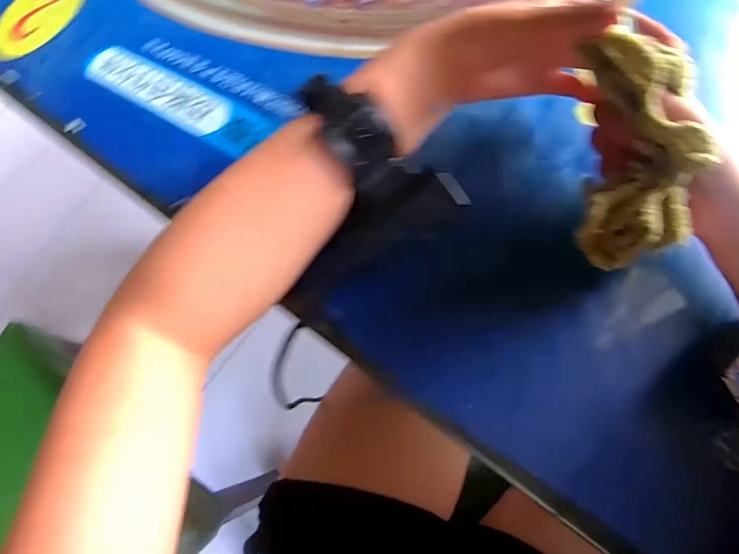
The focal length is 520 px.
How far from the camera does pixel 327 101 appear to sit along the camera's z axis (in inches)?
10.12

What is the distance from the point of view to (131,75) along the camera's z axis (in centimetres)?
36.4

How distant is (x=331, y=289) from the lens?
0.972ft

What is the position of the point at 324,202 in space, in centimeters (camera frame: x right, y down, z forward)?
(-2.2, -3.8, 26.0)

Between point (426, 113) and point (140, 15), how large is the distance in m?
0.29

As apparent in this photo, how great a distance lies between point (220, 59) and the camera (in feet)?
1.18

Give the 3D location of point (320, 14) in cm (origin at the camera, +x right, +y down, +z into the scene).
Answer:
(-2.7, -20.2, 36.4)

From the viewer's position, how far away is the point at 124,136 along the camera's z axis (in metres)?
0.35

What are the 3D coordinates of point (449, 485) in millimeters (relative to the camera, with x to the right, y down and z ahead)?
(95, 216, 516)

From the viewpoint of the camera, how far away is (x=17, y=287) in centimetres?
130.1

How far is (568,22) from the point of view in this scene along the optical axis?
0.22 m

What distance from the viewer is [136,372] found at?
226 mm

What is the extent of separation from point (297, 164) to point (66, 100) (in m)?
0.26

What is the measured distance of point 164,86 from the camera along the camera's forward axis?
359 mm
